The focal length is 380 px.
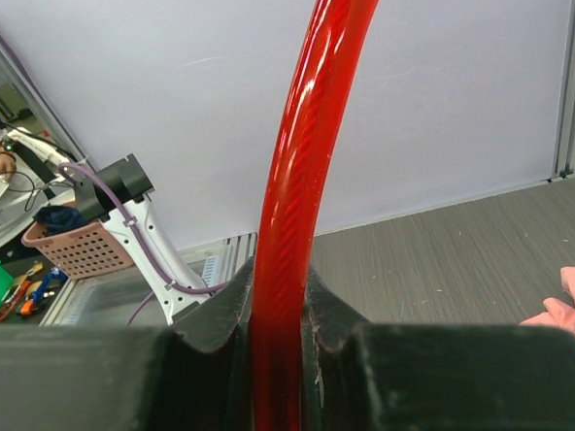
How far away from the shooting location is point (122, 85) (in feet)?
2.526

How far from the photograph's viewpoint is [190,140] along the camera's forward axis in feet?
2.761

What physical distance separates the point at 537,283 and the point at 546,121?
1.201 feet

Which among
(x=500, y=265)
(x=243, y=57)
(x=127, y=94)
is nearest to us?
(x=500, y=265)

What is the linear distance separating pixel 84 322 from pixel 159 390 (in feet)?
3.437

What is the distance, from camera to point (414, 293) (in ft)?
2.295

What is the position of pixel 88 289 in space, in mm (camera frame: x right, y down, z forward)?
(-544, 203, 1030)

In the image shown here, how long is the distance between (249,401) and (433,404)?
0.223 feet

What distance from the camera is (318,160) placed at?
83 mm

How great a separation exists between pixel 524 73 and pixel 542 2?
0.121 m

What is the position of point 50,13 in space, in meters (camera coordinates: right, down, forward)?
(-0.433, -0.371, 0.689)

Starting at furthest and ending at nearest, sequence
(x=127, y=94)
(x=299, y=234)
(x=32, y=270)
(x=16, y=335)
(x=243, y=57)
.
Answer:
(x=32, y=270)
(x=127, y=94)
(x=243, y=57)
(x=299, y=234)
(x=16, y=335)

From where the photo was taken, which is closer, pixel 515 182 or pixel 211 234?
pixel 515 182

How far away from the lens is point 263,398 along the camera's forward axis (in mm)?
92

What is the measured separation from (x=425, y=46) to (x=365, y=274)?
448 millimetres

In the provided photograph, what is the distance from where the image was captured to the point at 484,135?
812 millimetres

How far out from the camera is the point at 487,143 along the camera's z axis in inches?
32.41

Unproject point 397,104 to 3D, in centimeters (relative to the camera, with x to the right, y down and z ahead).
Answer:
(22.3, -22.5, 77.6)

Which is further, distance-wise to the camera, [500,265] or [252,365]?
[500,265]

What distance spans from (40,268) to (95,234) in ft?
1.368

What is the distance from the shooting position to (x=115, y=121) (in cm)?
81.9

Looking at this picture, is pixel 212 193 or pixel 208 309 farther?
pixel 212 193

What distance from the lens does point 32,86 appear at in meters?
0.758
